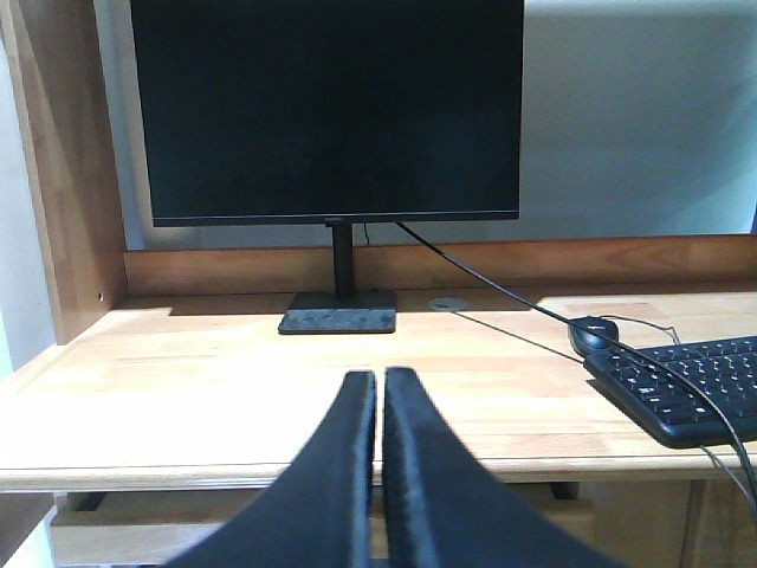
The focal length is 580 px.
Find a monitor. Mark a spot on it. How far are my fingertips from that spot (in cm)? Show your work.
Where the fingertips would meet: at (381, 410), depth ≈ 12.0 cm
Monitor: at (324, 105), depth ≈ 84.4 cm
Ahead = object depth - fingertip depth = 84.4 - 12.0 = 72.4 cm
Right of the fingertips ≈ -8.2 cm
Down from the fingertips ≈ -26.3 cm
Distance = √(ahead² + right² + down²) = √(72.4² + (-8.2)² + (-26.3)²) = 77.5 cm
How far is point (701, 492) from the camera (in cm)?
57.4
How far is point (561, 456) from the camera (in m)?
0.555
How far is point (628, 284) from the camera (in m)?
1.066
